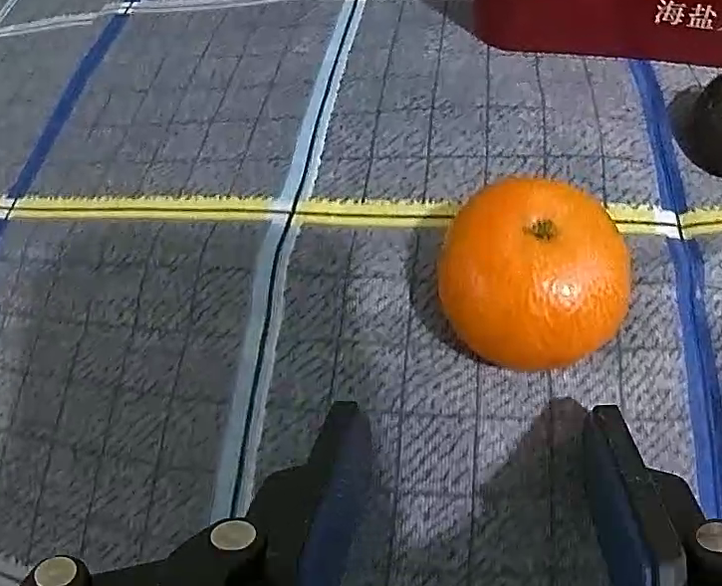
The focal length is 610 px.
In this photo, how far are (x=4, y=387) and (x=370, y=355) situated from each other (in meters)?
0.104

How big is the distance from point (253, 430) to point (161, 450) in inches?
0.91

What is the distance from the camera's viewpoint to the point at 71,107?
0.679 ft

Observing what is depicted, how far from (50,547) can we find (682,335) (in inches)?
6.29

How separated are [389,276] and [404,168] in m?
0.036

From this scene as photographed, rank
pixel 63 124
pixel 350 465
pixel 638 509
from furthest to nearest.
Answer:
pixel 63 124, pixel 350 465, pixel 638 509

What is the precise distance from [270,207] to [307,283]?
0.028 m

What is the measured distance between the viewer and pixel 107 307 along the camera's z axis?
15.7 centimetres

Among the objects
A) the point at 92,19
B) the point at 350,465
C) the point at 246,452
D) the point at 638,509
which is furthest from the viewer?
the point at 92,19

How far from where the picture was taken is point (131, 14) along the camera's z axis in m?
0.235

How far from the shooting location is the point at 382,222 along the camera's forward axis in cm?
15.9

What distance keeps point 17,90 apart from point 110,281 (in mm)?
127

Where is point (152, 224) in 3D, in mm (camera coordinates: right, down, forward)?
(-61, -19, 169)

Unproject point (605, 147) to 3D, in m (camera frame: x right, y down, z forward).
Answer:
(0.069, -0.041, 0.161)

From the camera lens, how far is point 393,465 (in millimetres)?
126

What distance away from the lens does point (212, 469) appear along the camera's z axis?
0.430 feet

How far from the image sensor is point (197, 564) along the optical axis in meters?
0.075

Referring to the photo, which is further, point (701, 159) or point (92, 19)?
point (92, 19)

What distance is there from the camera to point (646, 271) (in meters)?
0.138

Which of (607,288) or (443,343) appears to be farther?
(443,343)

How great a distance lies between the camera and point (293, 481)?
0.094m

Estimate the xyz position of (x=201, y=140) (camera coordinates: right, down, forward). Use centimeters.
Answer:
(-5.1, -4.7, 18.5)
